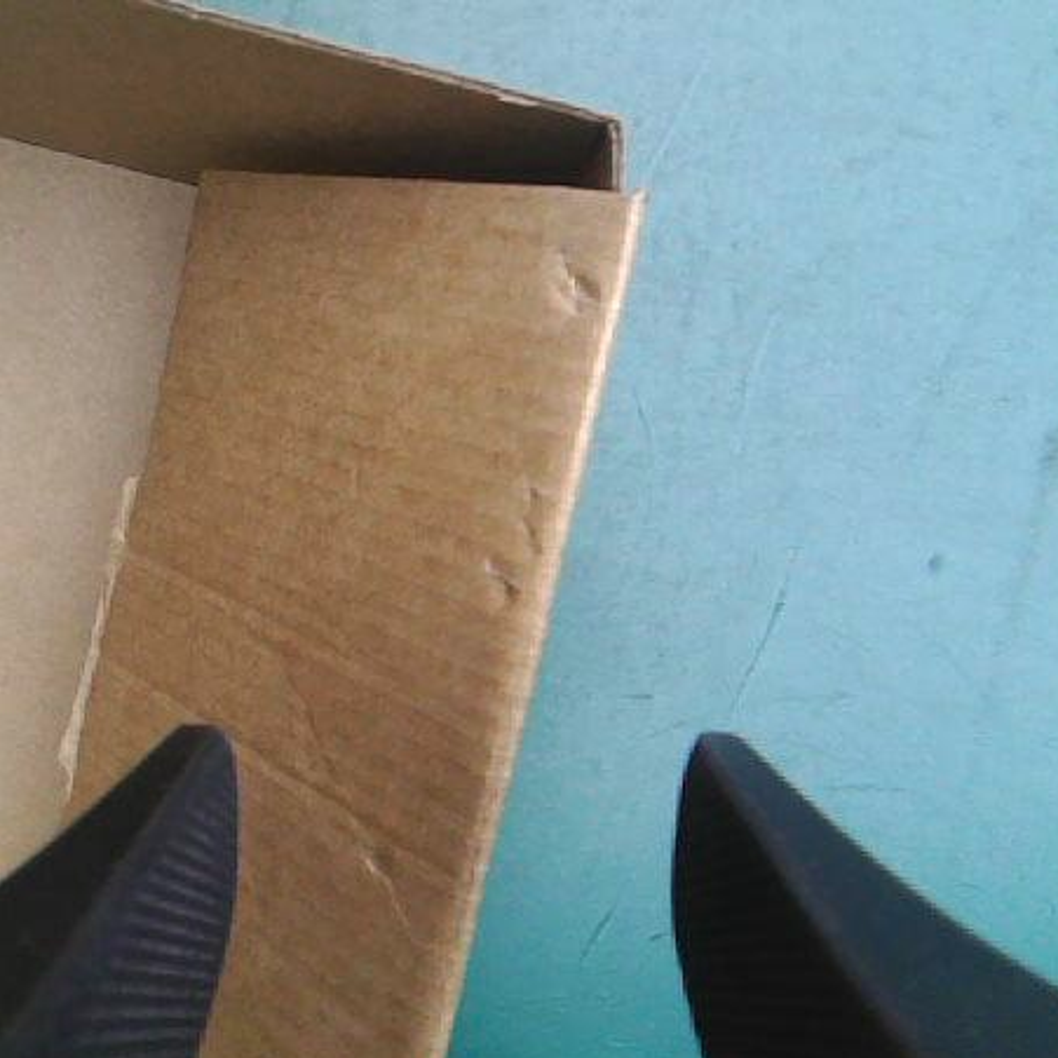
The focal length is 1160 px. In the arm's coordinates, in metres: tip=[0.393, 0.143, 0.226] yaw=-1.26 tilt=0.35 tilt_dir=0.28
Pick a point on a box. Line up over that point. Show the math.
Box: pixel (97, 451)
Going straight down, the gripper lands at: (450, 737)
Error right in the image ≈ -0.076 m
Error up in the image ≈ 0.041 m
Image right, in the arm's axes = (cos(yaw), sin(yaw)) = (cos(-1.26), sin(-1.26)) = (0.306, -0.952)
Image up, in the arm's axes = (-sin(yaw), cos(yaw)) = (0.952, 0.306)
Move = error right × image right + error up × image up = -0.076 × (0.306, -0.952) + 0.041 × (0.952, 0.306) = (0.016, 0.085) m
Target = tip + move = (0.393, 0.143) + (0.016, 0.085) = (0.409, 0.228) m
Length of the move = √(0.016² + 0.085²) = 0.086 m
Lined up already (within 0.02 m)? 0.086 ≥ 0.02, so no
